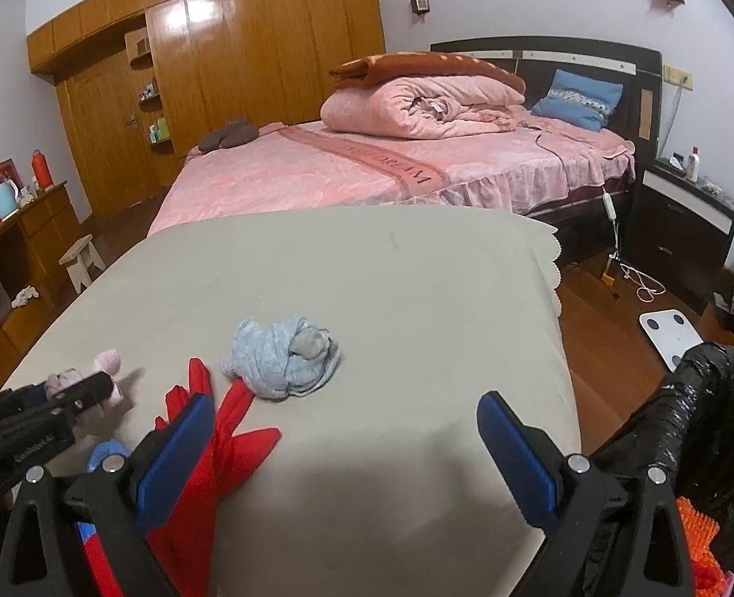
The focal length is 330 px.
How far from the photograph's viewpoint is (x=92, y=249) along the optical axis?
59.11 inches

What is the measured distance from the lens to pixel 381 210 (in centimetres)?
37.4

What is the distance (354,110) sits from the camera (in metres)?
1.069

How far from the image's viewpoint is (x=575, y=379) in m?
0.724

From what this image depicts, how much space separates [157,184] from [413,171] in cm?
326.2

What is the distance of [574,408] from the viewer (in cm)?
16.2

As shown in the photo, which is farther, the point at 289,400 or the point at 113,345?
the point at 113,345

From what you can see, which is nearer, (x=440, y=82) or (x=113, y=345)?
(x=113, y=345)

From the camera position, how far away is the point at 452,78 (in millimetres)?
933

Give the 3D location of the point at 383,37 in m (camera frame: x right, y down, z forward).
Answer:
(0.226, -2.748, 2.592)

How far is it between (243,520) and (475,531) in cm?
11.2

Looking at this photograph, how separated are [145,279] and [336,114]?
117.1 cm

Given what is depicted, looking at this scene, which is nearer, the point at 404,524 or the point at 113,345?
the point at 404,524

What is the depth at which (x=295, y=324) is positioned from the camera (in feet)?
0.602

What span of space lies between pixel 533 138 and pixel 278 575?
1.366 meters

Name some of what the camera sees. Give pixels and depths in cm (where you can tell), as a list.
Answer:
- nightstand (685, 235)
- white stool (82, 262): 137.1 cm
- white scale (671, 334)
- black trash bag (705, 409)
- pink bed (372, 173): 74.1 cm
- pink cloth (109, 363): 16.8 cm

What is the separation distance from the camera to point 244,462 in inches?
5.76

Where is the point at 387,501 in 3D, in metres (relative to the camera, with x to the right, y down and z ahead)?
(0.011, 0.096, 0.132)
